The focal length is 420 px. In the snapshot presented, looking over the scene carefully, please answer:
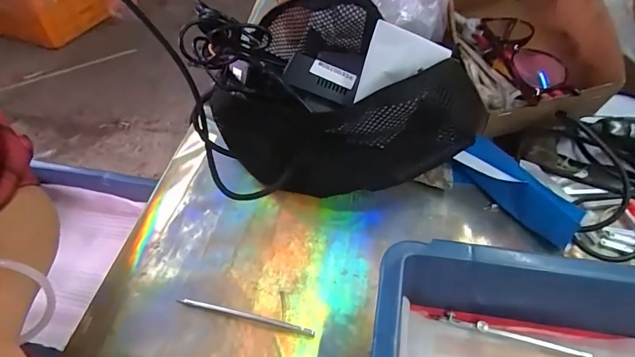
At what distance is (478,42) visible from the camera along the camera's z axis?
0.425 meters

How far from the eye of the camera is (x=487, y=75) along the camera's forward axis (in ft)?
1.389

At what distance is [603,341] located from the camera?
285 mm

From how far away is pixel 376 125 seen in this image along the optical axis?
33.8 centimetres

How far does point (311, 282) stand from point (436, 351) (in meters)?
0.106

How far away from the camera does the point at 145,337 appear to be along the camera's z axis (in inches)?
12.35

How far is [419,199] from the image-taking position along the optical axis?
1.247ft

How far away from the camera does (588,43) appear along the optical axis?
1.246ft

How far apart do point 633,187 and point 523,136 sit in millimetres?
103

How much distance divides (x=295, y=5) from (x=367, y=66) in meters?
0.127

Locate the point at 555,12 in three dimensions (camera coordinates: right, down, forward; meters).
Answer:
(0.239, -0.167, 0.409)

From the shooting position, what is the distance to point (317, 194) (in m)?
0.385

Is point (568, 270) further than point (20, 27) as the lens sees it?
No

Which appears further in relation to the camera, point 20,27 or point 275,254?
point 20,27

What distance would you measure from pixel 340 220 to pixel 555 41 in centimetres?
30.6

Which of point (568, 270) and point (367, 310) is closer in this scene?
point (568, 270)

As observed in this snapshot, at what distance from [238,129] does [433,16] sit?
0.659 ft

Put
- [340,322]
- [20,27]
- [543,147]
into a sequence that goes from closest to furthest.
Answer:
1. [340,322]
2. [543,147]
3. [20,27]

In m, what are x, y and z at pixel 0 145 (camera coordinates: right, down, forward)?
(-0.214, -0.022, 0.295)

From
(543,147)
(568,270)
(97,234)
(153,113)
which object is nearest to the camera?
(568,270)

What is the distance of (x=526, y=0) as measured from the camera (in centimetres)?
42.8

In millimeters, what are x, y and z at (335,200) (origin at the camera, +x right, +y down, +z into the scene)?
(17, 21, 393)

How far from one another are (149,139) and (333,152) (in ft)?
3.543
